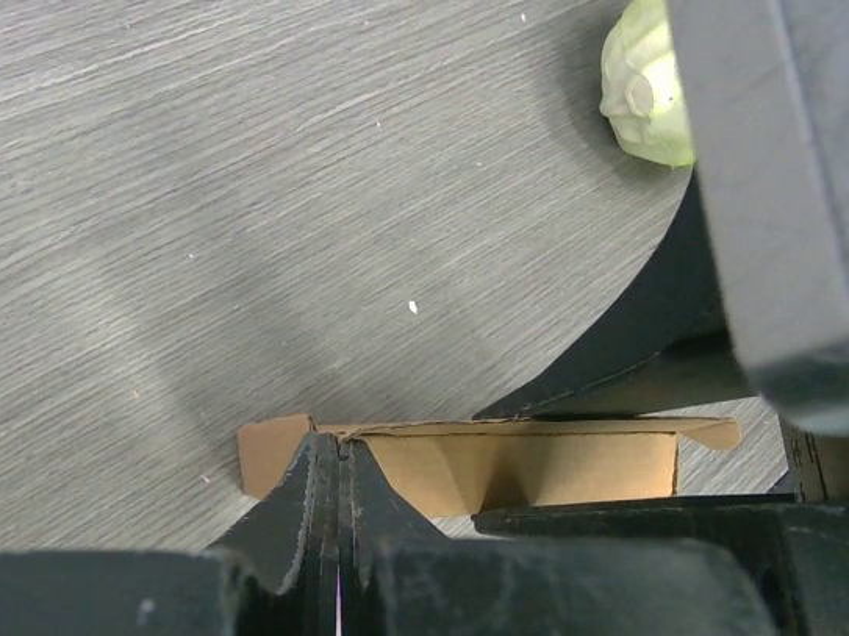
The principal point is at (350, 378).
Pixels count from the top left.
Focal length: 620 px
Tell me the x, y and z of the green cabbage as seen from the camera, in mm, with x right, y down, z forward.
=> (135, -126, 281)
